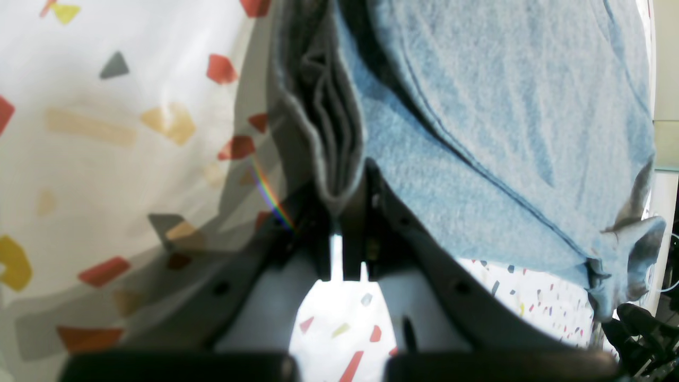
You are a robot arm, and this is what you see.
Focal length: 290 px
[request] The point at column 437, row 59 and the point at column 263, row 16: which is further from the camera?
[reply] the point at column 437, row 59
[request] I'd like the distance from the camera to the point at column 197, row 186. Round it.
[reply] 9 cm
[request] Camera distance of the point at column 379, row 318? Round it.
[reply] 14 cm
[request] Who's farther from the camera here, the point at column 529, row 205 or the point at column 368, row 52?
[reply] the point at column 529, row 205
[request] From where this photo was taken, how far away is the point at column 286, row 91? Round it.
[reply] 10 cm
